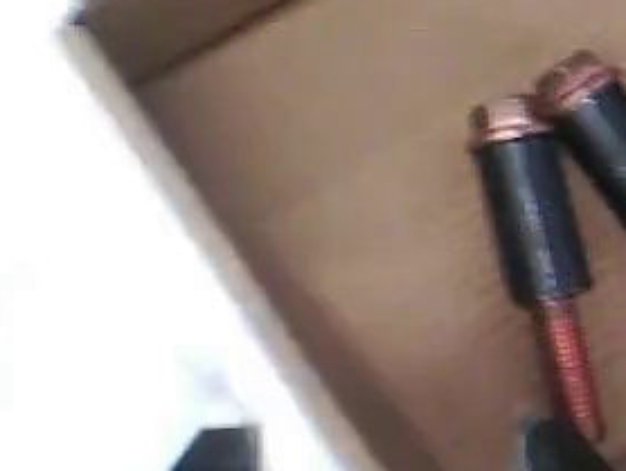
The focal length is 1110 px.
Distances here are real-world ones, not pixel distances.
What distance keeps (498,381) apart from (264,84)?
89mm

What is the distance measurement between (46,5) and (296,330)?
95 millimetres

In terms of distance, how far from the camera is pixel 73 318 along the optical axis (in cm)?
25.4

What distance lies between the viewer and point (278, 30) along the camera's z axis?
0.873 ft

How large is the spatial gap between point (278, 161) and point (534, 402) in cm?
8.2

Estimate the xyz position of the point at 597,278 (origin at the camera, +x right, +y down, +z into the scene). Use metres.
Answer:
(0.068, 0.010, 0.263)

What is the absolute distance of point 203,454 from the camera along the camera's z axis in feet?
0.345

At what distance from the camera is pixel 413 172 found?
264 millimetres

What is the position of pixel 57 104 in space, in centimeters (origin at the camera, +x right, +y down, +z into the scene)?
(-5.9, -3.0, 25.9)

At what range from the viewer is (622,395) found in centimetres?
26.0

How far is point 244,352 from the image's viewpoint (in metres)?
0.256

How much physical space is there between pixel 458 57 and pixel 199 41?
6.2cm

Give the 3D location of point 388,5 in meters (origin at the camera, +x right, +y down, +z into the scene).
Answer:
(0.018, -0.056, 0.268)

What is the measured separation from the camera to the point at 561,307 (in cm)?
25.2

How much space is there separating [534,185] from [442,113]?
0.099ft

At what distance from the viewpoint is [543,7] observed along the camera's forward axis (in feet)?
0.890

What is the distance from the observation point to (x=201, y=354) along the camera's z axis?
0.837 ft

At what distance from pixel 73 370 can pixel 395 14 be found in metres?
0.112
